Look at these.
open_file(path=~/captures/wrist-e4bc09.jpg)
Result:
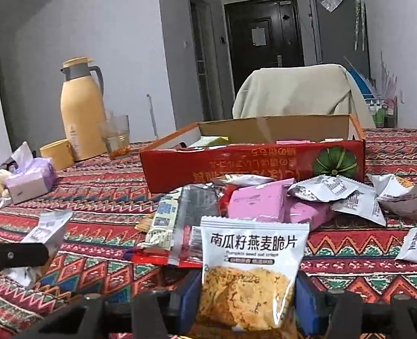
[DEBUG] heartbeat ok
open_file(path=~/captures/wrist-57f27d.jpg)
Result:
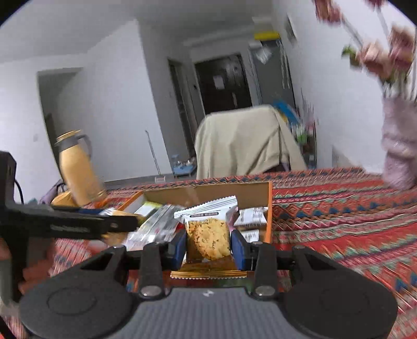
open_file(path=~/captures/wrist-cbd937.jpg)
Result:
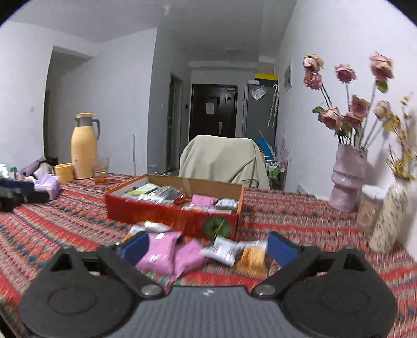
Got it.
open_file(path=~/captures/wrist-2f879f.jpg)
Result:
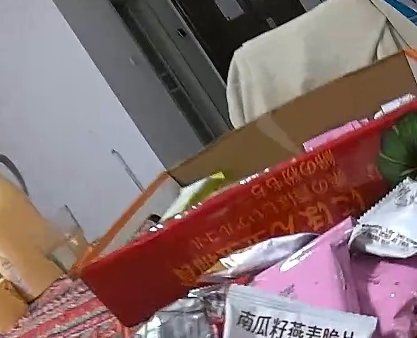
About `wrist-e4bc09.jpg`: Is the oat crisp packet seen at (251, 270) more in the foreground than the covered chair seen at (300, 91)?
Yes
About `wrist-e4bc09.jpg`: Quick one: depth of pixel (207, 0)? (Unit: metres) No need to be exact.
Approximately 3.83 m.
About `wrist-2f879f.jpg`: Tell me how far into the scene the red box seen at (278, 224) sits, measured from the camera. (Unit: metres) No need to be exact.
0.28 m or so.
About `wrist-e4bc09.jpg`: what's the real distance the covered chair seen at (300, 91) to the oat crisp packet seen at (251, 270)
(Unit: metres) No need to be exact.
That's roughly 1.20 m.
